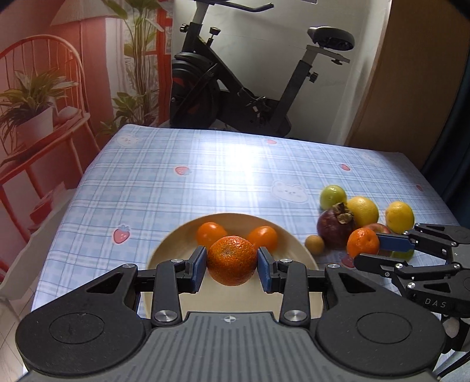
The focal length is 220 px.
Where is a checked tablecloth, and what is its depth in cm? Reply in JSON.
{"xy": [188, 188], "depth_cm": 34.8}
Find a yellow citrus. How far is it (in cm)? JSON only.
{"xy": [363, 211], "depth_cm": 28.6}
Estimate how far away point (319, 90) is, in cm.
110.4
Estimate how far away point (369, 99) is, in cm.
53.9
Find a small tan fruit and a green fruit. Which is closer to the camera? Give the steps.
Small tan fruit: at (314, 244), depth ≈ 26.9 cm
Green fruit: at (332, 196), depth ≈ 32.1 cm
Comparison: 26.9 < 32.1
Closer to the camera: small tan fruit
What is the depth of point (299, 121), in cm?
127.7
